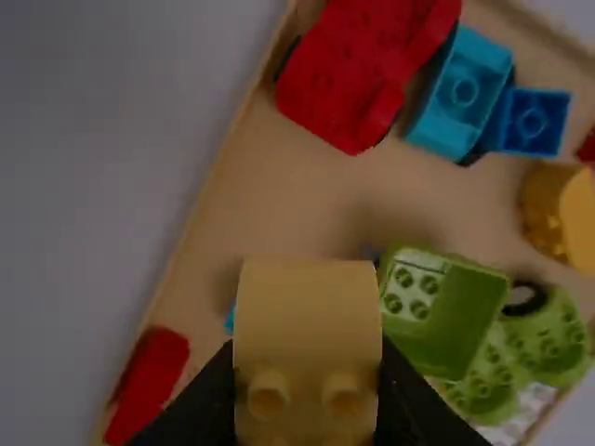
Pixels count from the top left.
closer: the small yellow block located at x=308, y=315 or the point at x=191, y=407: The point at x=191, y=407
the point at x=338, y=298 depth value: 85 mm
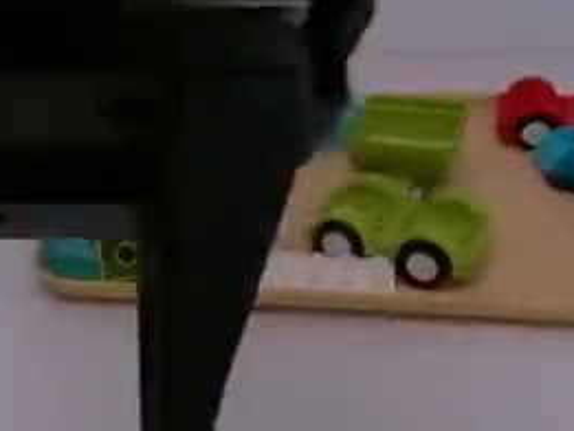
closer: the point at x=73, y=205 or the light-green car located at x=401, y=229: The point at x=73, y=205
the green open-topped block located at x=410, y=137 depth value: 543 mm
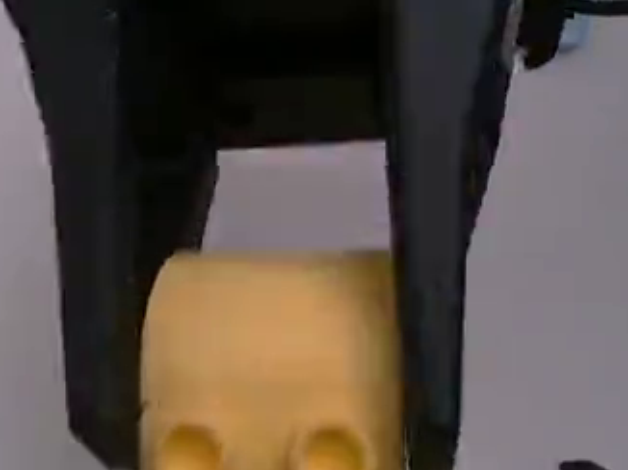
closer: the block located at x=278, y=440 or the point at x=311, y=72: The block located at x=278, y=440
the point at x=546, y=415 depth value: 338 mm
